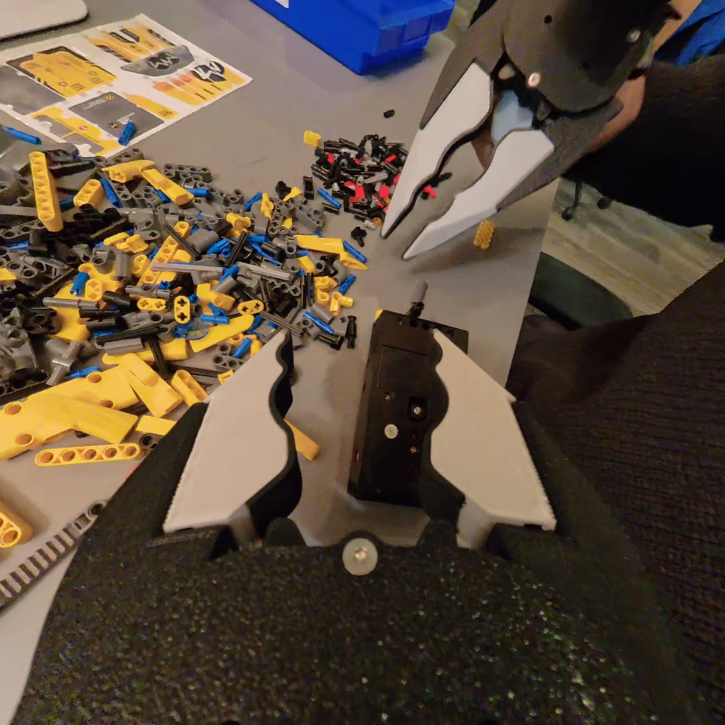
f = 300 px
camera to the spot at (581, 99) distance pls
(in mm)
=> 161 mm
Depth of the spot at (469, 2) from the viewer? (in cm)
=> 269.6 cm
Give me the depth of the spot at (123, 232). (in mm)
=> 196 mm
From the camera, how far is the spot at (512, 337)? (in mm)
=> 256 mm
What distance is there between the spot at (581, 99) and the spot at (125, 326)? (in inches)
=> 10.8 in
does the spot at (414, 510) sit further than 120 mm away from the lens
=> yes
